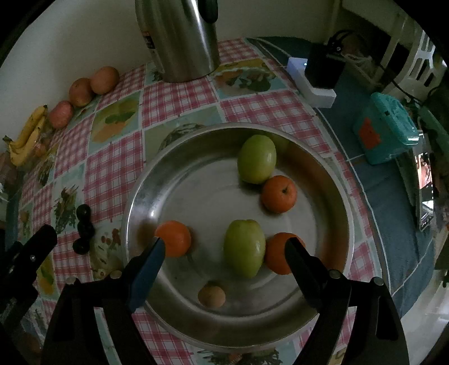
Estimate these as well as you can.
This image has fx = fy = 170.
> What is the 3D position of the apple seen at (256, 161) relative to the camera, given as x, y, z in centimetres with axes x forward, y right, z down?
16.0, 3.1, -3.0
